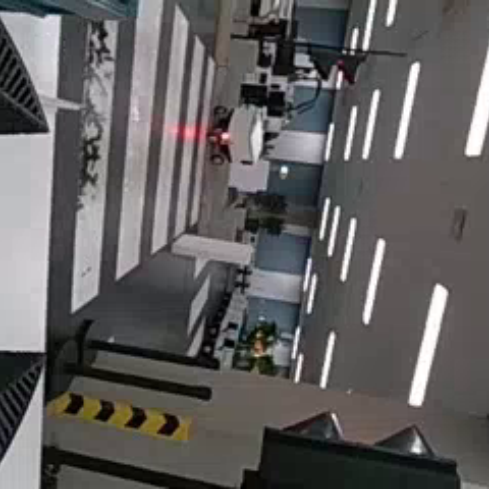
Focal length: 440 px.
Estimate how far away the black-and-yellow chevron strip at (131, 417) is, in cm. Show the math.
Real size ≈ 79.4 cm
Edges: (52, 402), (188, 429)
Size in the image = √((188 − 52)² + (429 − 402)²) = 139 px
Depth = focal length × real size ÷ size in the image = 440 × 79.4 ÷ 139 = 251.3 cm
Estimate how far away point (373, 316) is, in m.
6.052
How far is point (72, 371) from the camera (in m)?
2.505
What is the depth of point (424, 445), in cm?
176.6
